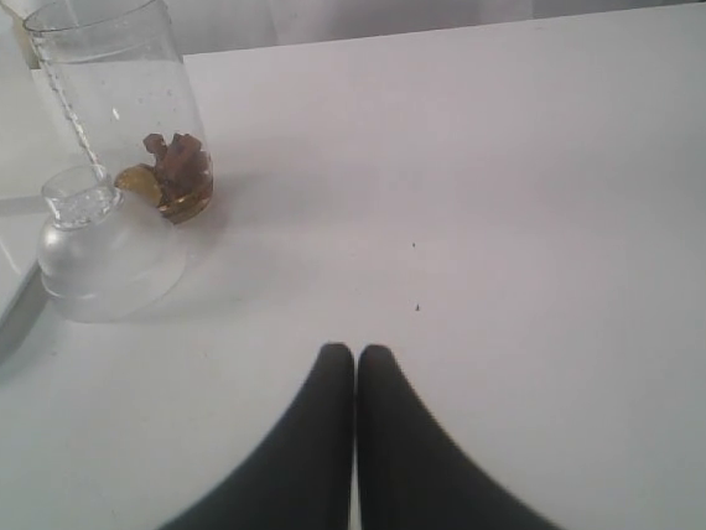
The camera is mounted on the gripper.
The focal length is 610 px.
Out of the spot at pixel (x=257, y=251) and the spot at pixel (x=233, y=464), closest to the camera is the spot at pixel (x=233, y=464).
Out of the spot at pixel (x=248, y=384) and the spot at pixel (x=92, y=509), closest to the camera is the spot at pixel (x=92, y=509).
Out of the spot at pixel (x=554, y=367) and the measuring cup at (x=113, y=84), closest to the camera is the spot at pixel (x=554, y=367).
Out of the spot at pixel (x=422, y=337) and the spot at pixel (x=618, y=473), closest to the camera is the spot at pixel (x=618, y=473).
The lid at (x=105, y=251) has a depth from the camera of 14.7 inches.
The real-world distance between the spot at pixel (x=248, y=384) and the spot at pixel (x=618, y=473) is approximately 7.1 inches.
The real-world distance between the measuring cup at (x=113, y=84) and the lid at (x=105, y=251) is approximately 4.2 inches.
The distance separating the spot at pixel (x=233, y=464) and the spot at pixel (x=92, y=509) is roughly 2.6 inches.
